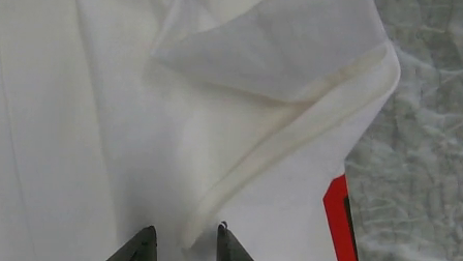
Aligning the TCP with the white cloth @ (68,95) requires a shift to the left.
